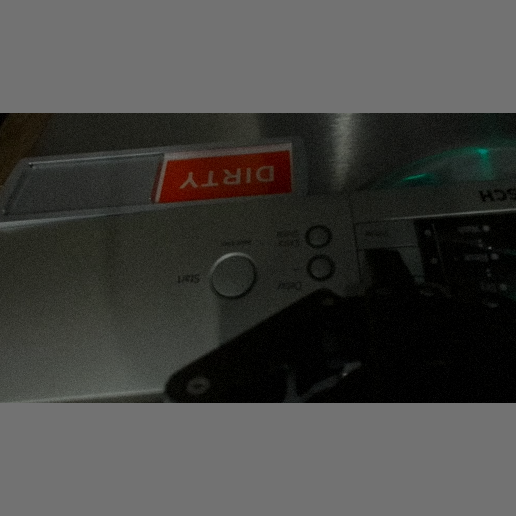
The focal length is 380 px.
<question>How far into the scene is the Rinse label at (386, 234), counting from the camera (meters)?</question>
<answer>0.187m</answer>
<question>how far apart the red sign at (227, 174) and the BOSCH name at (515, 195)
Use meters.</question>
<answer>0.157m</answer>
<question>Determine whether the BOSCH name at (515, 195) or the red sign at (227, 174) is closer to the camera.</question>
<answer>The BOSCH name</answer>
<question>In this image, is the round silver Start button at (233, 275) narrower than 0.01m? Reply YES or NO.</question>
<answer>NO</answer>
